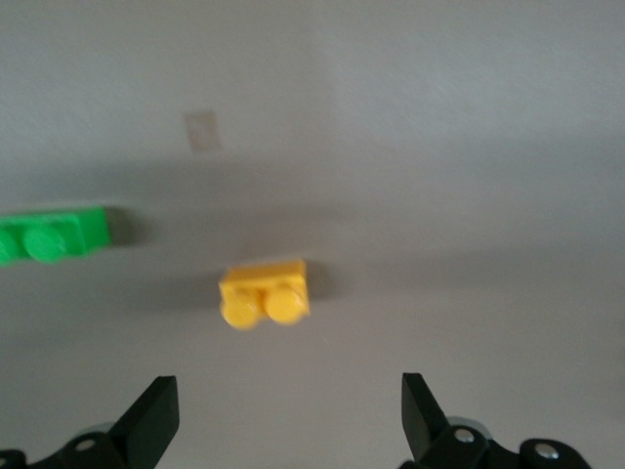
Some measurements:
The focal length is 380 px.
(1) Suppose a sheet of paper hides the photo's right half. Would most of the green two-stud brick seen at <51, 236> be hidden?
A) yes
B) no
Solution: B) no
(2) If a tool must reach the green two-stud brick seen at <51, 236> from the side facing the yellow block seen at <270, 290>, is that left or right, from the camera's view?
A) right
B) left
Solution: A) right
